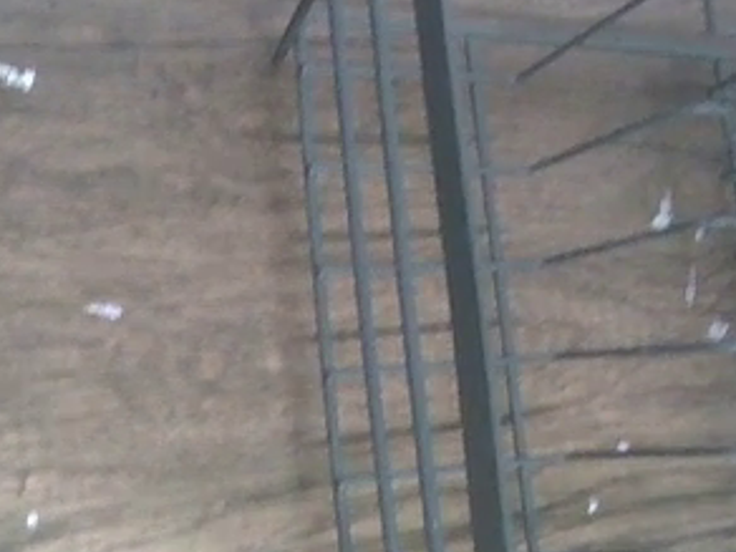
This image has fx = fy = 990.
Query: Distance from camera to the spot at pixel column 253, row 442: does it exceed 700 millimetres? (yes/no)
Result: No
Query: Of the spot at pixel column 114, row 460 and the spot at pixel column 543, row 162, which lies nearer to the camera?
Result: The spot at pixel column 114, row 460 is closer to the camera.
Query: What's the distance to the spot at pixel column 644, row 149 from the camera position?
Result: Around 373 millimetres.
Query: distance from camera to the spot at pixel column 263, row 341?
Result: It's roughly 288 millimetres from the lens.
